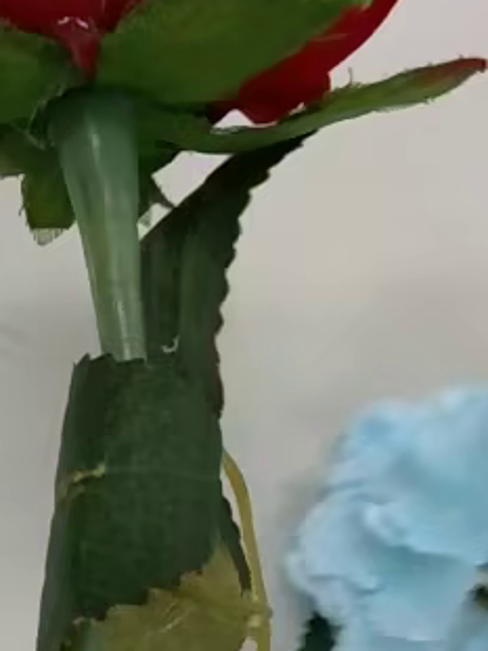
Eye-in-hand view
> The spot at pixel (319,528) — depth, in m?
The camera is 0.250m from the spot at pixel (319,528).
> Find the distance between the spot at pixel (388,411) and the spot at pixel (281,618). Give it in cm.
Looks like 8.3cm.
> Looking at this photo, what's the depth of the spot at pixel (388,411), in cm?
Estimated at 29.6cm.
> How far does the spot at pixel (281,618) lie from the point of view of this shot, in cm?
Maybe 26.4cm.
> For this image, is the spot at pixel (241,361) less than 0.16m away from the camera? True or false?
false
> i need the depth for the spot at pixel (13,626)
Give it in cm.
22.2cm or so.
